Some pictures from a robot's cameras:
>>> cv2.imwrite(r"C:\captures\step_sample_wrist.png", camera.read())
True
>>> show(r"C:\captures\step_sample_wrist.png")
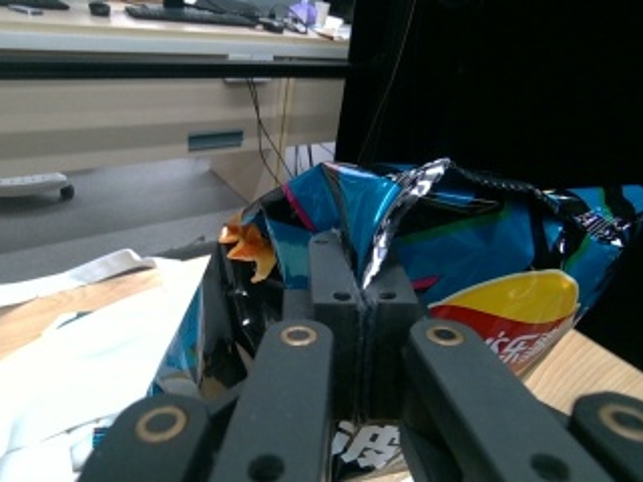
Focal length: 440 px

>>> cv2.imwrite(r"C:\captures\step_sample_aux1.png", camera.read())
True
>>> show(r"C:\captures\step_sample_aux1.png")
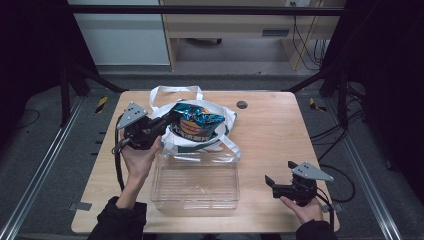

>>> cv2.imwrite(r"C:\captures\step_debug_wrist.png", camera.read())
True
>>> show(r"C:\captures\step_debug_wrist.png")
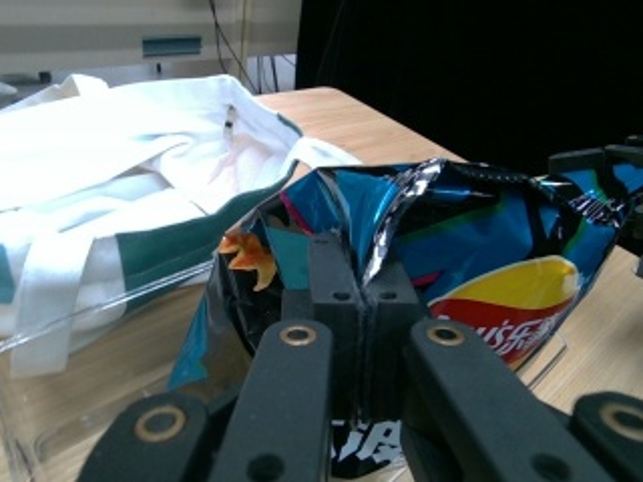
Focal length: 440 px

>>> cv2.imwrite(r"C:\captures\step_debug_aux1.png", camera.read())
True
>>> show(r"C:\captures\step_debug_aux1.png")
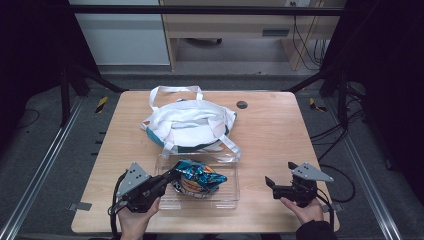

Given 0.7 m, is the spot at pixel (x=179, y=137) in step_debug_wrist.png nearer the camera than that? Yes.
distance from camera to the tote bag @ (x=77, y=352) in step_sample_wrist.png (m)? 0.33 m.
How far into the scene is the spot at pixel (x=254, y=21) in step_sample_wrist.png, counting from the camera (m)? 1.58 m.
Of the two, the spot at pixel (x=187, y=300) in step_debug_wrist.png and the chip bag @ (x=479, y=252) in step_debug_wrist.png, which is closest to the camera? The chip bag @ (x=479, y=252) in step_debug_wrist.png.
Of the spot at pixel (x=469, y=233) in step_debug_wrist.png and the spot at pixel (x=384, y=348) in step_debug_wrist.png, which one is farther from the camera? The spot at pixel (x=469, y=233) in step_debug_wrist.png.
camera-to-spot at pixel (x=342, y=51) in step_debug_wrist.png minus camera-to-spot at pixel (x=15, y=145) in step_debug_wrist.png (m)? 1.13 m.
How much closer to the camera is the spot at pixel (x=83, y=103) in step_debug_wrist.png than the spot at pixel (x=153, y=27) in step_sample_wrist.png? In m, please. 0.83 m.
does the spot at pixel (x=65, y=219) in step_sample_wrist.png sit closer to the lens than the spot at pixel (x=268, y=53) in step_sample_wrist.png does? No.
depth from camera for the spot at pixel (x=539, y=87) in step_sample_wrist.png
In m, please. 1.23 m.
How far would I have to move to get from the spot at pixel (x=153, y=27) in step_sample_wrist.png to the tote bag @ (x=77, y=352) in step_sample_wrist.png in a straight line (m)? 1.15 m.
